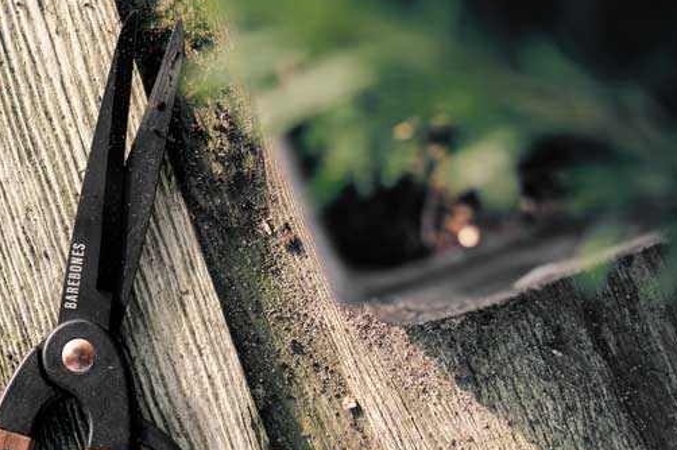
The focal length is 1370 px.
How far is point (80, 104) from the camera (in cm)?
39.4
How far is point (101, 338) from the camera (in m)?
0.383
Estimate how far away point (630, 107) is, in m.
0.266
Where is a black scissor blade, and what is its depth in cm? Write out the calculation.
Pixel: (147, 162)
Opposite edges: (115, 328), (180, 19)
Apparent size = sqrt((180 - 115)^2 + (328 - 19)^2) = 316 px
Actual size: about 9.0 cm
Depth = focal length * actual size / apparent size = 1370 * 9.0 / 316 = 39.0 cm
